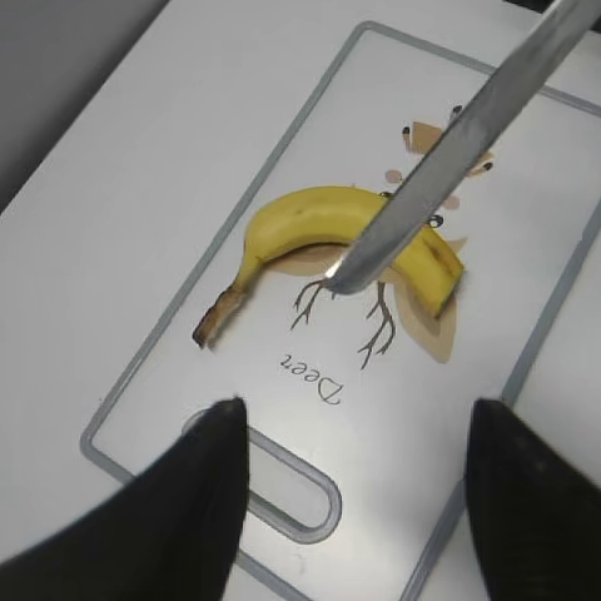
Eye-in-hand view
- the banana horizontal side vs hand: left
